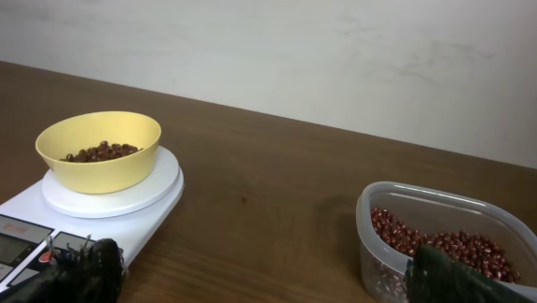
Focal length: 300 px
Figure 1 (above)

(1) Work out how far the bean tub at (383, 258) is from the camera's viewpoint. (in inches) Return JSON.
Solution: {"estimate_in": 9.4}
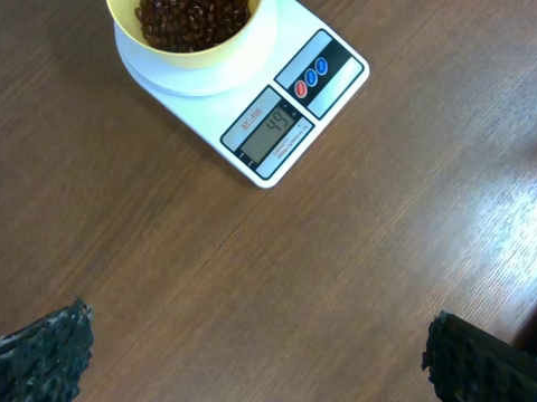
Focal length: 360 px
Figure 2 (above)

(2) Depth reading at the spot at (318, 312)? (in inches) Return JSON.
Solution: {"estimate_in": 12.5}
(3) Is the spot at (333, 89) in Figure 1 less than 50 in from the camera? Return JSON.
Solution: {"estimate": true}
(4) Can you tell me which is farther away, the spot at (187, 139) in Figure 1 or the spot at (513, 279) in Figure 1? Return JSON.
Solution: {"estimate": "spot at (187, 139) in Figure 1"}
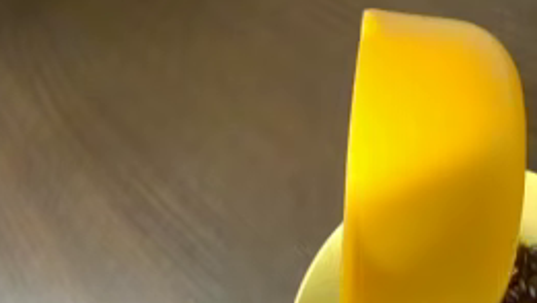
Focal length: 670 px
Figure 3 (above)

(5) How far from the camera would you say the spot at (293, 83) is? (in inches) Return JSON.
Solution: {"estimate_in": 17.0}
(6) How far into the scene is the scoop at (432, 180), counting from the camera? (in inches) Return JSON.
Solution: {"estimate_in": 3.7}
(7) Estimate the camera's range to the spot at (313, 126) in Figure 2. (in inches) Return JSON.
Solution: {"estimate_in": 12.8}
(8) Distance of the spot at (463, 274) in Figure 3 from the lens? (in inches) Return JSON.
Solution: {"estimate_in": 3.8}
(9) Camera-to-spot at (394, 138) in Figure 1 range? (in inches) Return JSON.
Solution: {"estimate_in": 23.8}
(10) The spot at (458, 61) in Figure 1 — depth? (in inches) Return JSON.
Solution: {"estimate_in": 20.4}
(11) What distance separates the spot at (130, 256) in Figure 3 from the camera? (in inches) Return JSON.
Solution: {"estimate_in": 17.1}
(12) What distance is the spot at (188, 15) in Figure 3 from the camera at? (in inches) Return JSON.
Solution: {"estimate_in": 21.1}
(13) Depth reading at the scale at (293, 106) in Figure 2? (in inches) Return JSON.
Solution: {"estimate_in": 12.7}
